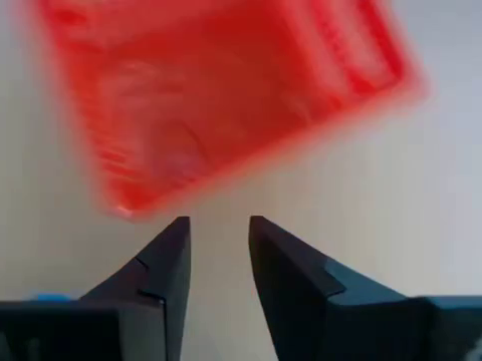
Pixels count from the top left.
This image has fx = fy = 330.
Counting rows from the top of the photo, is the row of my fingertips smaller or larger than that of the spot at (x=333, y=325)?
Smaller.

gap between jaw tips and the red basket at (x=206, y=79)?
0.123m.

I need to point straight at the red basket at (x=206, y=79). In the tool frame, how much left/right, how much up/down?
0.005m left, 0.044m up.

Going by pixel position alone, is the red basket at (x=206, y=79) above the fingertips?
Yes.

